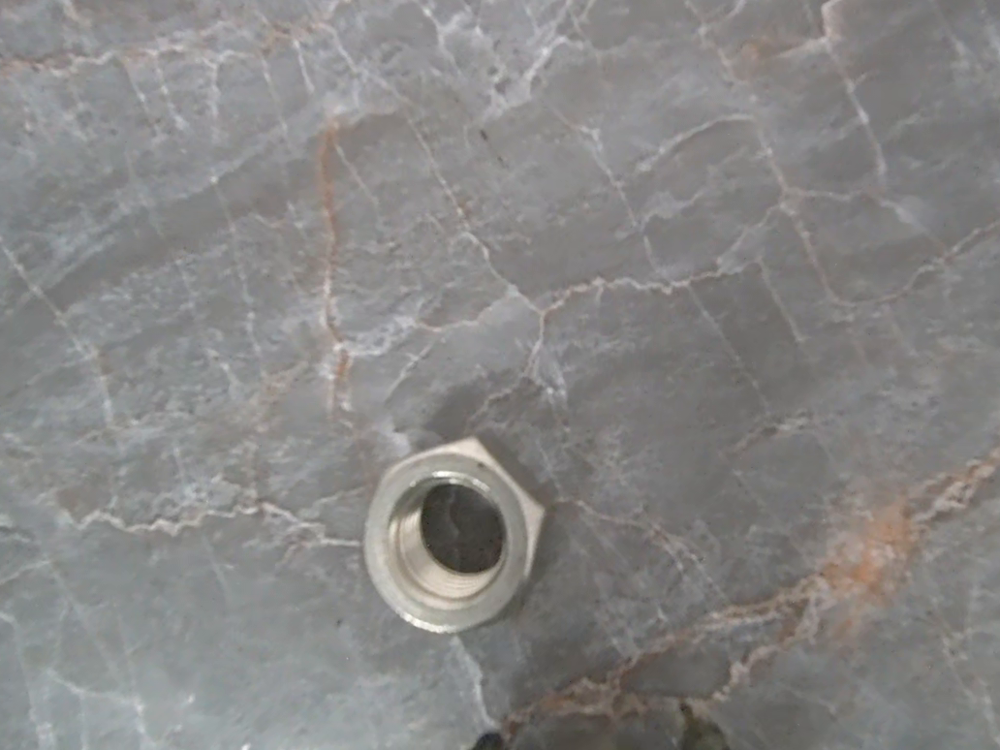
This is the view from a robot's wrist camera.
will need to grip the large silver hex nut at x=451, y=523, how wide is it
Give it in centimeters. 2.3 cm.
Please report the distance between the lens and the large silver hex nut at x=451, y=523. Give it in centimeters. 9.9 cm.
